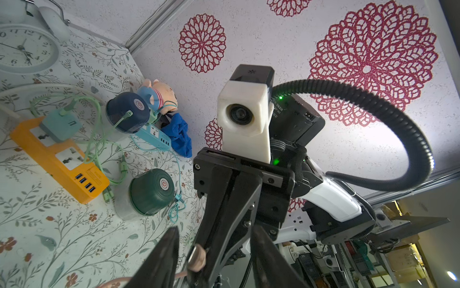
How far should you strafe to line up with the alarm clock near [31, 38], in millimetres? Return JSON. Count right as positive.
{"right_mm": -298}

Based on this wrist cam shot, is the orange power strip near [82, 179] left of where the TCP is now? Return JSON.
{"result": true}

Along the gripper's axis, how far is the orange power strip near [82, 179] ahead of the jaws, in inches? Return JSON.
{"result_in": 6.7}

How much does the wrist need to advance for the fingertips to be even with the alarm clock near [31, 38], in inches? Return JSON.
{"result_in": 9.3}

